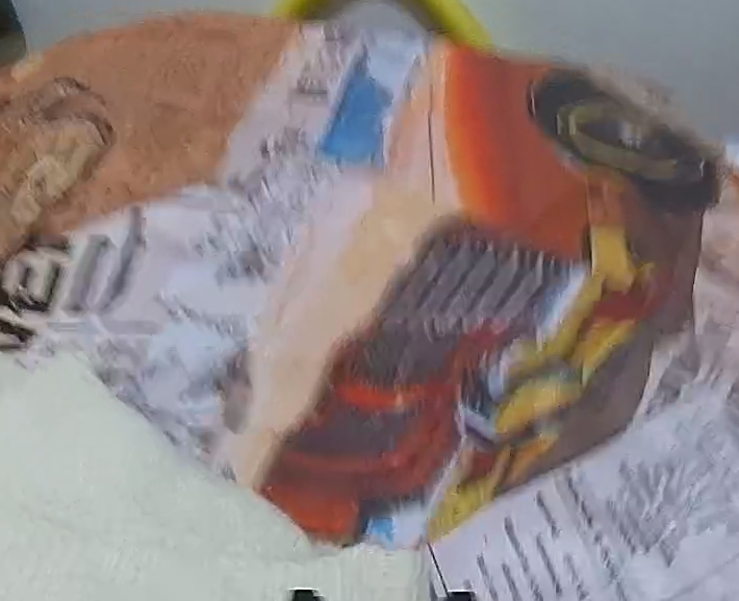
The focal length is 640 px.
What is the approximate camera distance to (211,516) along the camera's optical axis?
16.0 centimetres

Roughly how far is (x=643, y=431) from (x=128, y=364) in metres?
0.196

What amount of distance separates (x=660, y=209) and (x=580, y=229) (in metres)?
0.059

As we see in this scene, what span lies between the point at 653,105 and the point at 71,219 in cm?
44.6

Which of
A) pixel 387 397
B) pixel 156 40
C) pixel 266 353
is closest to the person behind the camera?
pixel 387 397

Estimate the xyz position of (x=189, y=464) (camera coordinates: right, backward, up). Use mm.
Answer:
(-52, -177, -46)

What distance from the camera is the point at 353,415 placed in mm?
198

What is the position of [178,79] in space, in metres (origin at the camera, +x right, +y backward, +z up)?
(-0.162, -0.524, 0.199)

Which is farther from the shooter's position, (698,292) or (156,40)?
(156,40)

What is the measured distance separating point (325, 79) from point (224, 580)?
0.440m

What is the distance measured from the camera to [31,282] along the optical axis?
0.301 m

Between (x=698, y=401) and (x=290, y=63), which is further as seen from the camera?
(x=290, y=63)

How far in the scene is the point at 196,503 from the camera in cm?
16.3

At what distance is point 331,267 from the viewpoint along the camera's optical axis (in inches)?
10.16

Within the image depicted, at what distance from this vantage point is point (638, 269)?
337 mm

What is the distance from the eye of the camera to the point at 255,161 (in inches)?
17.06

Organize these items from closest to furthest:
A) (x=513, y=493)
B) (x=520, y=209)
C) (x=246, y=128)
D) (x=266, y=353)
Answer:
1. (x=513, y=493)
2. (x=266, y=353)
3. (x=520, y=209)
4. (x=246, y=128)

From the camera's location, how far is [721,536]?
0.140m

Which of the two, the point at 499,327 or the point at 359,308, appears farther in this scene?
the point at 359,308

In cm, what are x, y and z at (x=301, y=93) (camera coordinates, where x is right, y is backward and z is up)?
(-5.3, -49.5, 16.7)

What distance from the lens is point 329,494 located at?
0.586 feet

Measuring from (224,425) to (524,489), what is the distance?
3.95 inches

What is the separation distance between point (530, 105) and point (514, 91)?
2.1 centimetres
